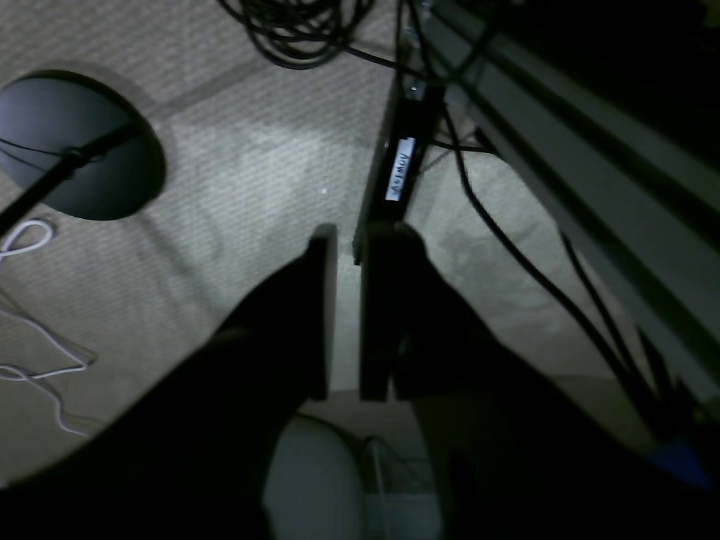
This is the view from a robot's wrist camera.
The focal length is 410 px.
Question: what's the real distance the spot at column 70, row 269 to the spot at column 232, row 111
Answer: approximately 0.419 meters

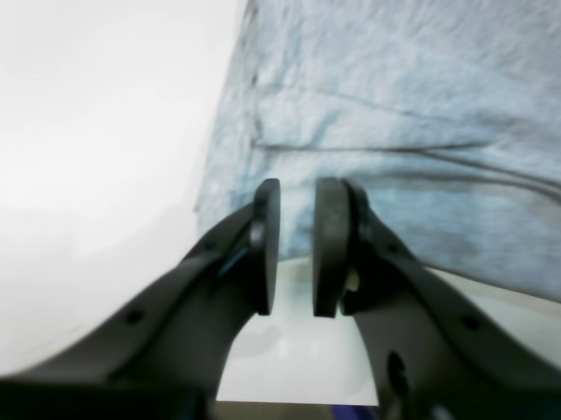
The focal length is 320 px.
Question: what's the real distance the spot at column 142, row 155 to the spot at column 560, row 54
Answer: approximately 0.279 meters

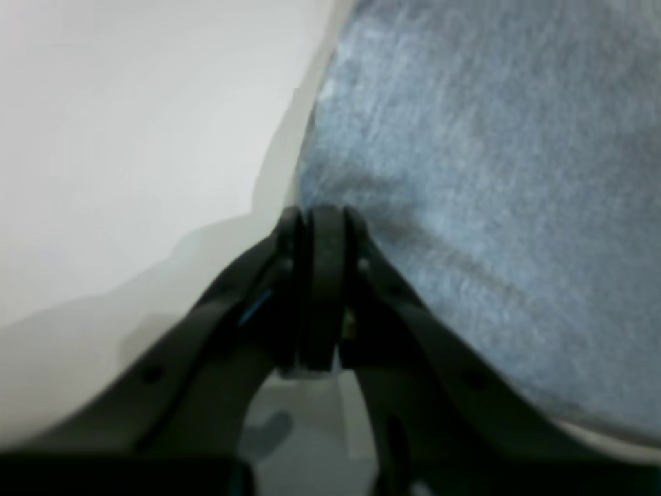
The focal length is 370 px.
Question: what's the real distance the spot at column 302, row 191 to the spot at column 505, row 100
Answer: approximately 0.099 meters

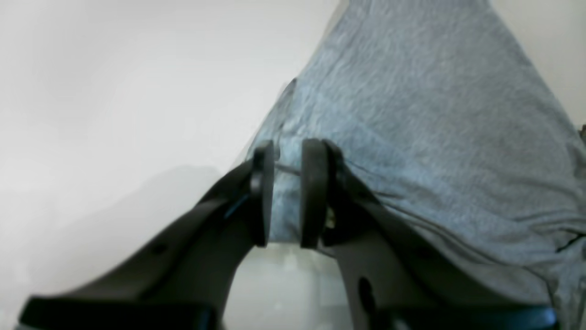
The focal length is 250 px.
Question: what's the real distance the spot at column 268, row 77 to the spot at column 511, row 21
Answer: approximately 0.356 meters

